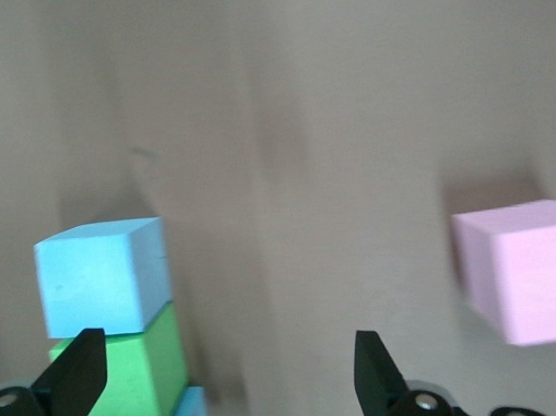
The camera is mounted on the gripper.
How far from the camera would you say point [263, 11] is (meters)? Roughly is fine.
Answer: It's roughly 0.27 meters from the lens.
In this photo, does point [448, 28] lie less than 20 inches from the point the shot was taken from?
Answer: Yep
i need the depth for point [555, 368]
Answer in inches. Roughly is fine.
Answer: 12 inches, roughly.
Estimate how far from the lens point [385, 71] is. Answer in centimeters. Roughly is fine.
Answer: Roughly 28 centimeters.
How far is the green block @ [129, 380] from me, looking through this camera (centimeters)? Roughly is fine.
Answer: 25 centimeters from the camera.
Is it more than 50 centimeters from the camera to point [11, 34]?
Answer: Nope
